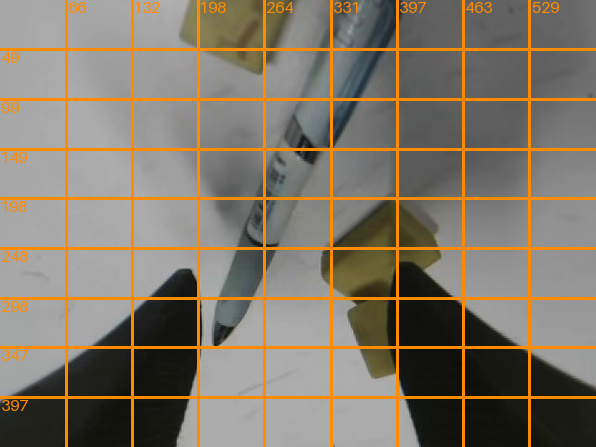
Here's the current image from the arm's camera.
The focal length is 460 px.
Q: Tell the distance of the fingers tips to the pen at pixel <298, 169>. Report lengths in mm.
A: 40
